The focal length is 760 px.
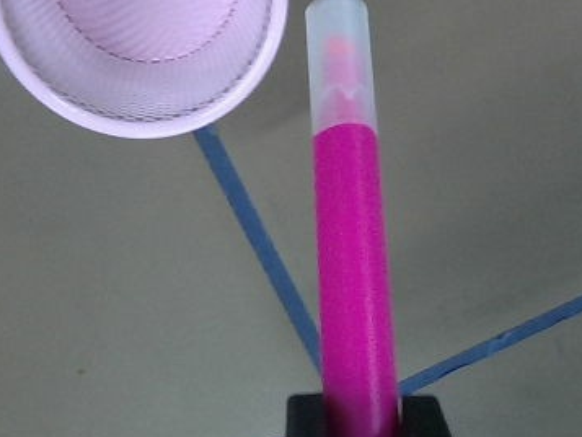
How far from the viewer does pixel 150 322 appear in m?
0.379

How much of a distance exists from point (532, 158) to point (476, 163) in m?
0.029

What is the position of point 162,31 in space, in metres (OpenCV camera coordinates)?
(-0.055, -0.079, 0.318)

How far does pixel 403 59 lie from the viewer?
34.5cm

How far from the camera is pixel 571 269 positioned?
15.92 inches

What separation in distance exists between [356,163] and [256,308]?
0.731 ft

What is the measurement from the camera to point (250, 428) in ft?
1.358

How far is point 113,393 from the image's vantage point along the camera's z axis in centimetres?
39.3

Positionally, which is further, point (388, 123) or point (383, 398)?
point (388, 123)

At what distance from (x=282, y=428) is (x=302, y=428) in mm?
280

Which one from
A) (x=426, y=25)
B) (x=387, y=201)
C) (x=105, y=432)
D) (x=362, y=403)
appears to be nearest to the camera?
(x=362, y=403)

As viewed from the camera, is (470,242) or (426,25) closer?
(426,25)

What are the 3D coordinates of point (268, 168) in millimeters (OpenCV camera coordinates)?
(-11, -23, 356)

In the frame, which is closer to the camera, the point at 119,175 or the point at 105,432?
the point at 119,175

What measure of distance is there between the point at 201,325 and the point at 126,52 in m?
0.141

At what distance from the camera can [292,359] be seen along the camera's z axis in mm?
400

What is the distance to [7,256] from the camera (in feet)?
1.166

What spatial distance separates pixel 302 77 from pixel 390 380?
8.19 inches

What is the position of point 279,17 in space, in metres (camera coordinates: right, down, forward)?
(-0.004, -0.063, 0.232)

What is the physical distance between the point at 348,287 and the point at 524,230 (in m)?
0.253

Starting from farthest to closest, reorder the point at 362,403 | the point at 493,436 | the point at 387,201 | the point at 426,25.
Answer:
1. the point at 493,436
2. the point at 387,201
3. the point at 426,25
4. the point at 362,403

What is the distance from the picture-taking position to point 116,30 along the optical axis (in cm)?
31.6

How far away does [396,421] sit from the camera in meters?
0.151
